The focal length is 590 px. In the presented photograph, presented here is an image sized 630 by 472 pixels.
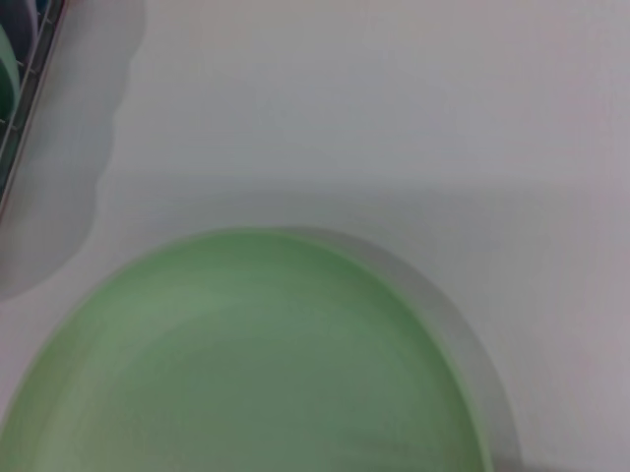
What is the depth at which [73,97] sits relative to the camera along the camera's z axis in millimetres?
360

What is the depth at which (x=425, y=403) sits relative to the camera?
249mm

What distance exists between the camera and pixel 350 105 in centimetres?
30.6

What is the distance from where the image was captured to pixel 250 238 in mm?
274

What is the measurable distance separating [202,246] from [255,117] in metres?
0.082

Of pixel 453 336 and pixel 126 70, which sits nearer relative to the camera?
pixel 453 336

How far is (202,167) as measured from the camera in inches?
12.64

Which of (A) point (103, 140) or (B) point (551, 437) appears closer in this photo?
(B) point (551, 437)

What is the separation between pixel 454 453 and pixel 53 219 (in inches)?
9.72

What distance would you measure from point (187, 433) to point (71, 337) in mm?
75

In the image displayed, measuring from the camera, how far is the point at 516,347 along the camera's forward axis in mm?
253

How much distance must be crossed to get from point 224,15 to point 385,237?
166 mm

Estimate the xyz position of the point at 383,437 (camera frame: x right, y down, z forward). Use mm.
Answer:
(26, 84, 251)

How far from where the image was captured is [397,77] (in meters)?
0.303

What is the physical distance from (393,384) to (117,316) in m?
0.139

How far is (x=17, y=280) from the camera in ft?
1.101

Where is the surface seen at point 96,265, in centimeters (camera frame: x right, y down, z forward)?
(-12.1, 1.5, 32.3)

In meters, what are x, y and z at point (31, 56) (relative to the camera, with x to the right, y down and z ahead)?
(-0.163, -0.102, 0.337)

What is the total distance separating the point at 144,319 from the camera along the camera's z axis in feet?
0.968

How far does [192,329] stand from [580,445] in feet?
0.582
